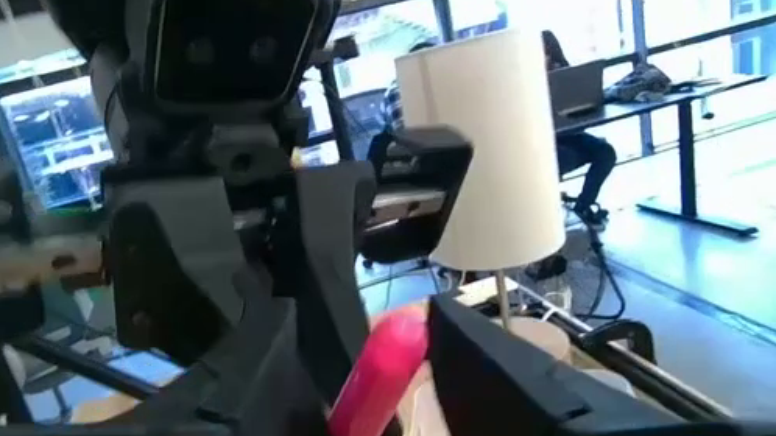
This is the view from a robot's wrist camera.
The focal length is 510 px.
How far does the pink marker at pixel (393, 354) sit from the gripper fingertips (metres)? ~0.012m
